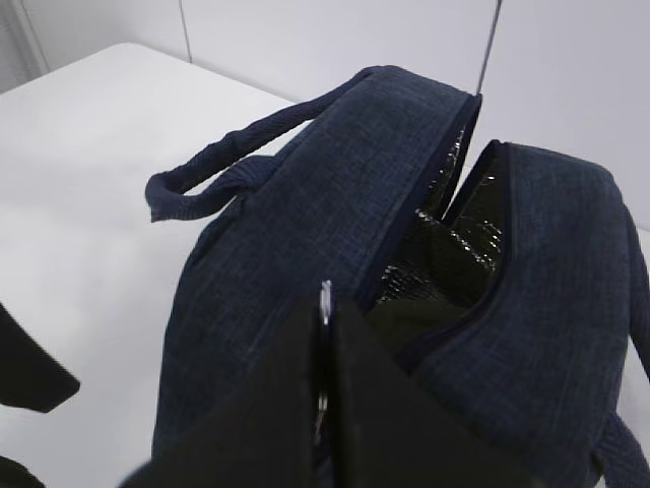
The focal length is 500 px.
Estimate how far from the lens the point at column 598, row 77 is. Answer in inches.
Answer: The point at column 598, row 77 sits about 15.9 in away.
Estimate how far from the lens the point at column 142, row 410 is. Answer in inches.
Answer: The point at column 142, row 410 sits about 13.2 in away.
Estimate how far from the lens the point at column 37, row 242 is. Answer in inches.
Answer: The point at column 37, row 242 sits about 17.5 in away.
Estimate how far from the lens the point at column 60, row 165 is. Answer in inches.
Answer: The point at column 60, row 165 sits about 20.5 in away.
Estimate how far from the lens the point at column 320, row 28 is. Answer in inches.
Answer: The point at column 320, row 28 sits about 21.2 in away.
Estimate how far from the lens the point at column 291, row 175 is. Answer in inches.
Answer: The point at column 291, row 175 sits about 8.3 in away.
